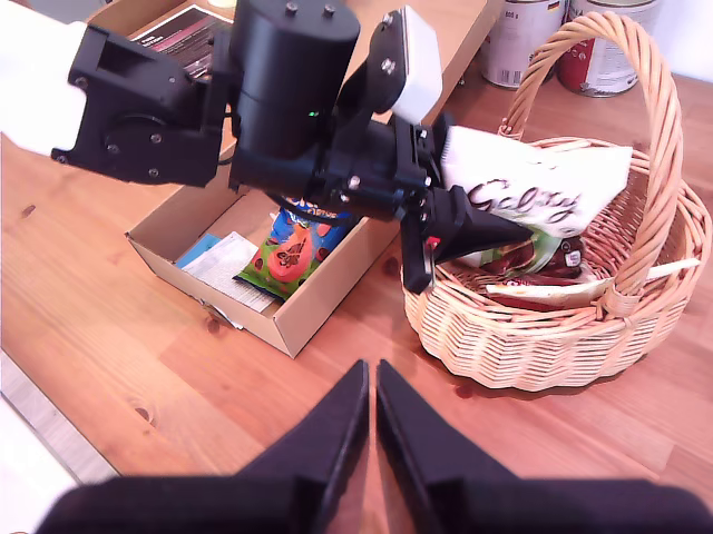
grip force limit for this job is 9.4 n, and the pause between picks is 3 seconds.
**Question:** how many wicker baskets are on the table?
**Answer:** just one

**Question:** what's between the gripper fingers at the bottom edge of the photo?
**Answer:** nothing, those fingers are empty.

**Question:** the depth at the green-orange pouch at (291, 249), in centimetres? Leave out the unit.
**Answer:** 49.9

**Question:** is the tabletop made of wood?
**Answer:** yes, it's a wooden tabletop.

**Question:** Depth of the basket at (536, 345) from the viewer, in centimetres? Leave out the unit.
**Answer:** 33.5

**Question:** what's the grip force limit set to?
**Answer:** 9.4 n

